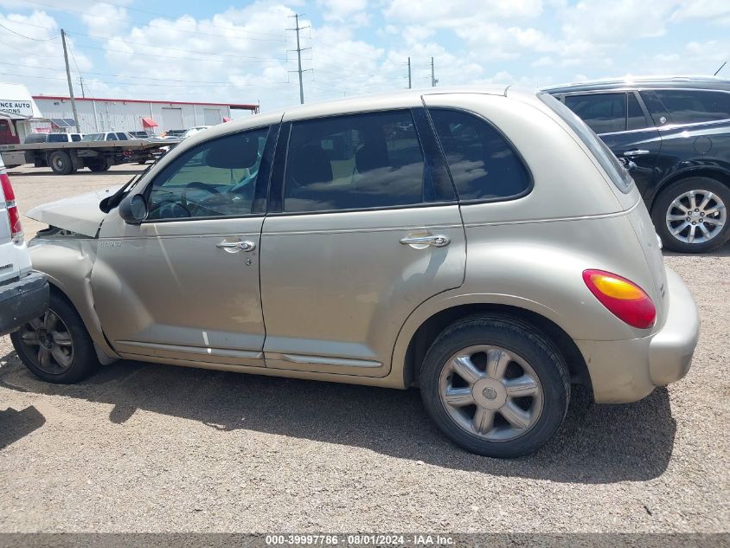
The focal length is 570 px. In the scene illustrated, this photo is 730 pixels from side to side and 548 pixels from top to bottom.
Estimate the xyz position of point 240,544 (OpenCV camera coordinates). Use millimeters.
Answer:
(-532, 1158, 2445)

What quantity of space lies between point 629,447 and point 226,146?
2812 millimetres

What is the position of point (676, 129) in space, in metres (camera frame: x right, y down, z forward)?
(3.56, -1.65, 6.51)

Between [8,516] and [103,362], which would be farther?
[103,362]

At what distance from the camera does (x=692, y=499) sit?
99.9 inches

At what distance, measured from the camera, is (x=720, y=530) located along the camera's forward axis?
7.69 feet

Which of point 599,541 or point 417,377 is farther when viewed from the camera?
point 417,377

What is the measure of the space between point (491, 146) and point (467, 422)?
1414 millimetres

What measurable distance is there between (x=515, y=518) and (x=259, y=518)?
1.15 metres

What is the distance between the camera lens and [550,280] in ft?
8.59

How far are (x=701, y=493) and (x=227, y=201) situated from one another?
112 inches

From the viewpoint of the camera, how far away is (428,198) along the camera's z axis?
2901mm

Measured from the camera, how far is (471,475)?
281 centimetres

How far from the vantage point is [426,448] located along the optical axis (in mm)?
3074

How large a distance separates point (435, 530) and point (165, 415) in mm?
1919

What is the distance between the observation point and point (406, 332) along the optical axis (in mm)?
2949

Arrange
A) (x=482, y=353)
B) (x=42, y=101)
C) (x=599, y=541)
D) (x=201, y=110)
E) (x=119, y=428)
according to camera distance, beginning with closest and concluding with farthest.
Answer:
(x=599, y=541) < (x=482, y=353) < (x=119, y=428) < (x=42, y=101) < (x=201, y=110)

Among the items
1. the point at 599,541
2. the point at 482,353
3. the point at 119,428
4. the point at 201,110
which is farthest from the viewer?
the point at 201,110

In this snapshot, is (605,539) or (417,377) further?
(417,377)

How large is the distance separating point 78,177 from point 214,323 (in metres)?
23.2

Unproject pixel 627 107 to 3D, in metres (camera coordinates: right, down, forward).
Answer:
(3.12, -1.98, 6.78)

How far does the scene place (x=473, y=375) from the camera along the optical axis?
2868 mm

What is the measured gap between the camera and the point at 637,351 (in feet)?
8.56
